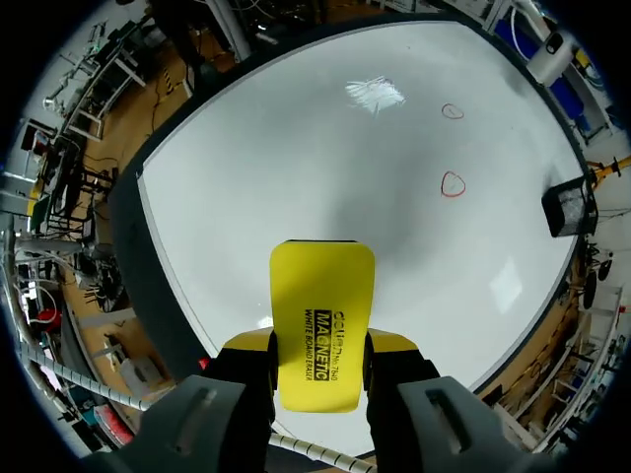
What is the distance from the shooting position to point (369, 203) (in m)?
0.209

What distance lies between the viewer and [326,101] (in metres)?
0.220

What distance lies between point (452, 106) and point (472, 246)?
19.9 cm

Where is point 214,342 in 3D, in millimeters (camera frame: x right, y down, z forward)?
(-133, 127, 214)

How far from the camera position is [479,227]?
19.6 centimetres

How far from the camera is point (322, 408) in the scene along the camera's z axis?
0.092m

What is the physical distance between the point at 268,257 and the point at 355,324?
5.60 inches

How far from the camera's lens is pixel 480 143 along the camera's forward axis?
200 mm

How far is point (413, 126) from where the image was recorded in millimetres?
209

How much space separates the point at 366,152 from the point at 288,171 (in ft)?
0.293

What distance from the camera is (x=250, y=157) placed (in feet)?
0.733

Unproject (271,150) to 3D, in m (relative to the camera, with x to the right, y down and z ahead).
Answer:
(-0.057, -0.106, 0.221)

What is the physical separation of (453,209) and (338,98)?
0.195 m

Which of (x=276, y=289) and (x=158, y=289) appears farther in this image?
(x=158, y=289)

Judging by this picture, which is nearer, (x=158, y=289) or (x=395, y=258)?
(x=395, y=258)

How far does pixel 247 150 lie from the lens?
0.224 meters

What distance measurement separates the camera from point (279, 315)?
93 mm

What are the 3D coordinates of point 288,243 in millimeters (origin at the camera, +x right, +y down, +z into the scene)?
(-15, 1, 94)

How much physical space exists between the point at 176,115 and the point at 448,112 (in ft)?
1.405

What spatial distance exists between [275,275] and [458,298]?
211 millimetres

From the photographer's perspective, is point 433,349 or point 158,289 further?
point 158,289
